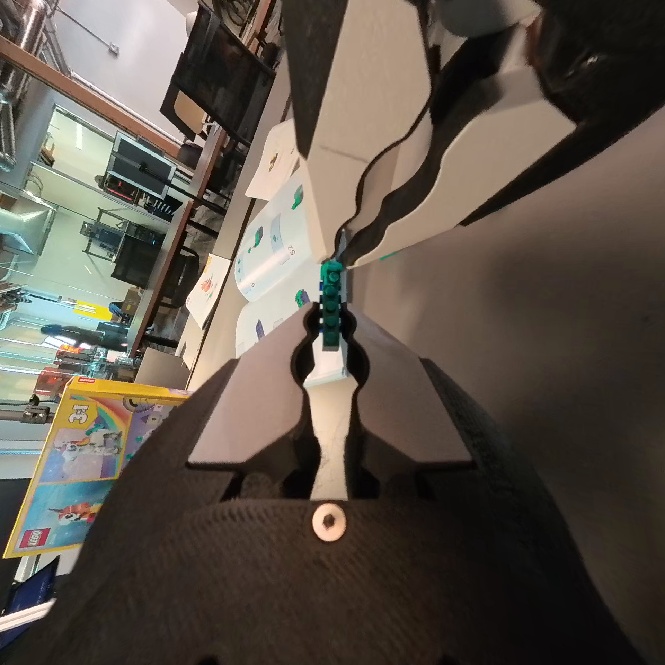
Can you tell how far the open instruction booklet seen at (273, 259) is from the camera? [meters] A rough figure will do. Somewhere near 0.29 meters.
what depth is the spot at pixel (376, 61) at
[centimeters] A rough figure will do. It's 6 centimeters away.
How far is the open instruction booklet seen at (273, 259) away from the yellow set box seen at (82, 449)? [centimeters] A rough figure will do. Somewhere around 31 centimeters.
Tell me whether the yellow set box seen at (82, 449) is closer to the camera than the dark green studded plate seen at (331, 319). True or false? False
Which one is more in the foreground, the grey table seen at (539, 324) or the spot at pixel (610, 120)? The closer one is the spot at pixel (610, 120).
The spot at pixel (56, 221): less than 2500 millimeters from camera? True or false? False
